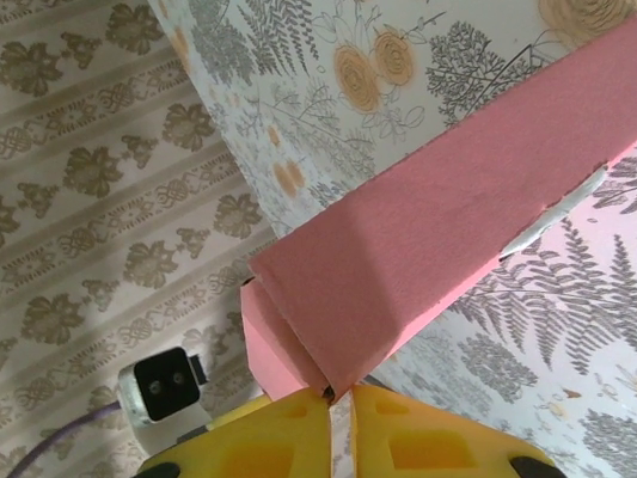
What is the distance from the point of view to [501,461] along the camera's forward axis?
61 millimetres

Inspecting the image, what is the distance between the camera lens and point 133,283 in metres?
0.637

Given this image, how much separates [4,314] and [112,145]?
24.7 centimetres

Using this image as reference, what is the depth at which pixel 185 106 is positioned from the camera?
648 millimetres

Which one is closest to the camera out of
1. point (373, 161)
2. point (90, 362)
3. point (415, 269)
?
point (415, 269)

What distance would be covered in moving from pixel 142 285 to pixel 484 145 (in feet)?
2.003

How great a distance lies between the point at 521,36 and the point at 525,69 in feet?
0.039

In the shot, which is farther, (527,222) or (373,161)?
(373,161)

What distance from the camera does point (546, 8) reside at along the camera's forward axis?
0.145 metres

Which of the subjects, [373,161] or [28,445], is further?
[28,445]

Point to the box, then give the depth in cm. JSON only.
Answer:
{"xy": [466, 218], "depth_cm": 9.7}

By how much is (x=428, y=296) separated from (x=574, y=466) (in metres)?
0.271

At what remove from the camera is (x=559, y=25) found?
0.475 ft

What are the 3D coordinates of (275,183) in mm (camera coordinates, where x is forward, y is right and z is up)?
(500, -46, 59)

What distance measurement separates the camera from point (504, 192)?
9.9 centimetres

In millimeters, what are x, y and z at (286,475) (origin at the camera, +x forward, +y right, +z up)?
(68, -5, -34)

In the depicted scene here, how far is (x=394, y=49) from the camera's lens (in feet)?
0.723

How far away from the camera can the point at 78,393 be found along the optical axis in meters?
0.618
